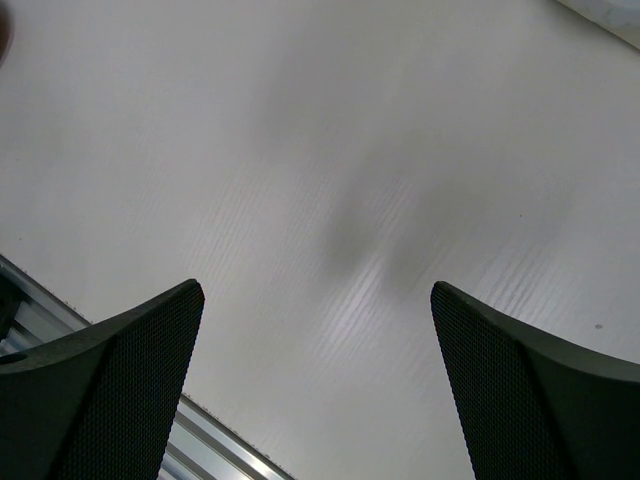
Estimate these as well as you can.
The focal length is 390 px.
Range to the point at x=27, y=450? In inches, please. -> It's about 2.5 inches away.
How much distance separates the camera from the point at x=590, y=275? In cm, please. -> The depth is 24.4 centimetres.
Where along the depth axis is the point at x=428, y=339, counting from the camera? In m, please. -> 0.272 metres from the camera.
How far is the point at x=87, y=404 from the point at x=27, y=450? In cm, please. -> roughly 1.2 centimetres
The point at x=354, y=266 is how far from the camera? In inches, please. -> Maybe 11.1 inches.
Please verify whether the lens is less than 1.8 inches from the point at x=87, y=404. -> nope
